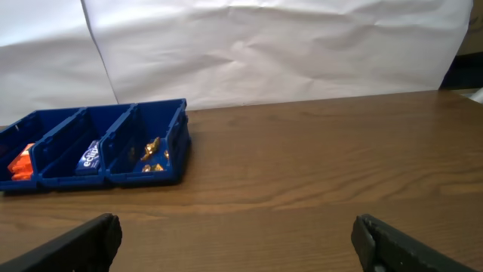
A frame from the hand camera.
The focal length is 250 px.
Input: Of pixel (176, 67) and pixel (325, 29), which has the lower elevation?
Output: Pixel (176, 67).
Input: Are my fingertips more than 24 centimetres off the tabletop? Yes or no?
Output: No.
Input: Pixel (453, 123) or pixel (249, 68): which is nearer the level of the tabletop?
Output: Pixel (453, 123).
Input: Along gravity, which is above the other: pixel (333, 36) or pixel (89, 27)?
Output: Pixel (89, 27).
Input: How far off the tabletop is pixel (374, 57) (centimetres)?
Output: 9.5 centimetres.
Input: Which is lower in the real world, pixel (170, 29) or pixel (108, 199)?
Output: Pixel (108, 199).
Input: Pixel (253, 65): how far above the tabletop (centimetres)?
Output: 10.2 centimetres.
